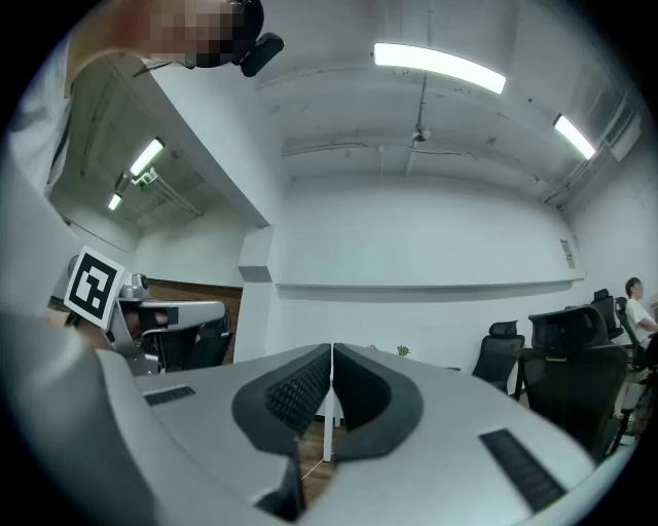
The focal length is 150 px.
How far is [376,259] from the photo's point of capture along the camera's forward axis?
1.59m

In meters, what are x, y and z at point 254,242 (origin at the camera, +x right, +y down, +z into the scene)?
(-0.912, -0.283, 1.721)

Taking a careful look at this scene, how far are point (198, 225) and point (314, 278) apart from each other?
268.7cm

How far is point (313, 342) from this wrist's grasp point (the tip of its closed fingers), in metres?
1.67

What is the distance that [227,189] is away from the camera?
1.25 meters

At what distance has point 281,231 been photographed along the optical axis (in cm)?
184.6

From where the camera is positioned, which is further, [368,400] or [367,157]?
[367,157]

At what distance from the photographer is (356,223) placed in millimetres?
1784

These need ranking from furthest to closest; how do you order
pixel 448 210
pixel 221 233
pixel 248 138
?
pixel 221 233
pixel 448 210
pixel 248 138

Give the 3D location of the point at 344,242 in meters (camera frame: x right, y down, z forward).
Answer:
(0.153, -0.267, 1.720)

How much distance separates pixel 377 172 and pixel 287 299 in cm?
216.8

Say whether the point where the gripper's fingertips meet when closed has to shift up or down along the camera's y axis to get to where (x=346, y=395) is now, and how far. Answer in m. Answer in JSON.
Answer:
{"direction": "down", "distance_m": 0.029}

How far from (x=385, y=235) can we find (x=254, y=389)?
1786 millimetres

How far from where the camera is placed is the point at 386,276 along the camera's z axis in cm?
151.7

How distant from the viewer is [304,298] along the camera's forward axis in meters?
1.75

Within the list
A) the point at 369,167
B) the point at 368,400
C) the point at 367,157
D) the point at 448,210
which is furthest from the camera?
the point at 369,167

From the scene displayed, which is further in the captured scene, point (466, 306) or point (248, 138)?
point (466, 306)

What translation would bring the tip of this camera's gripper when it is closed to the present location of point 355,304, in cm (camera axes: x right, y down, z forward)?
(26.5, 35.7, 153.0)

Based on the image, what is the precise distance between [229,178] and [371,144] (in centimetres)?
172.1

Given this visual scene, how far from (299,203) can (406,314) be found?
1.93 meters

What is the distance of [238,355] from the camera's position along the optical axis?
1452 millimetres

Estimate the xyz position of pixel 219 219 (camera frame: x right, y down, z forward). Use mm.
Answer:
(-1980, -842, 2341)

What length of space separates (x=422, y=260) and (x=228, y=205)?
3.14 meters

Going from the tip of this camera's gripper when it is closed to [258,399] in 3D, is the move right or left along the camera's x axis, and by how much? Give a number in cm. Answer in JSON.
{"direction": "left", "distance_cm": 2.0}

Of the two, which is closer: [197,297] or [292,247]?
[292,247]

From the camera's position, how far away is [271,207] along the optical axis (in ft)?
5.88

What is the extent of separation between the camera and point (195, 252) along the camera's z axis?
2.20m
